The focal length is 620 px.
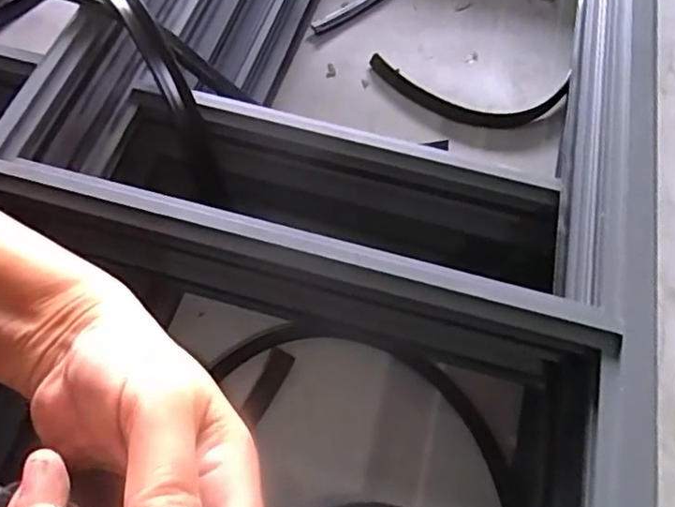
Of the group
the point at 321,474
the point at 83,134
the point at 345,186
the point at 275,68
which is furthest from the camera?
the point at 275,68

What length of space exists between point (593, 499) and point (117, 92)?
1.991 feet

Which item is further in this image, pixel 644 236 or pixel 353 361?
pixel 353 361

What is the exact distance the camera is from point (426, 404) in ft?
2.821

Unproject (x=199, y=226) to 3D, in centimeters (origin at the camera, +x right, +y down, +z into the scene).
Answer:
(-11.9, -2.4, 53.2)

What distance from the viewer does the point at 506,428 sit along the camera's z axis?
2.727 ft

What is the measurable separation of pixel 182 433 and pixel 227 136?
55.5 centimetres

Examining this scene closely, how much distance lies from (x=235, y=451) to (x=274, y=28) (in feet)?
3.103

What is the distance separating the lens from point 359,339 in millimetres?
875

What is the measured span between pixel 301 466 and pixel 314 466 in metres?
0.016

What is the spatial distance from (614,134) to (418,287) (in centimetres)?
29.8

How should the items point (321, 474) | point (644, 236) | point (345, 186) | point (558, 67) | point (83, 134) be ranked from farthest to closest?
point (558, 67)
point (321, 474)
point (345, 186)
point (83, 134)
point (644, 236)

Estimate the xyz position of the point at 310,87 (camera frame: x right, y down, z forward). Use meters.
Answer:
(-0.051, -0.309, 1.139)

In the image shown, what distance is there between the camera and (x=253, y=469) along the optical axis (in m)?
0.212

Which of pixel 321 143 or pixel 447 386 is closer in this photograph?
pixel 321 143

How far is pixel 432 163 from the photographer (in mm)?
684

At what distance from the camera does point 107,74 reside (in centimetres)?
68.0

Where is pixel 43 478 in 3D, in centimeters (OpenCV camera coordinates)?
(-9.5, 7.3, 20.1)

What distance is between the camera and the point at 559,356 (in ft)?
1.832

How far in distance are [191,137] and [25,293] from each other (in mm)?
502

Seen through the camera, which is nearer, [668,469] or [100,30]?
[100,30]

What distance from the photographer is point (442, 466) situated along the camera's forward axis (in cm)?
83.5

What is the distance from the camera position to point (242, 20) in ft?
3.126
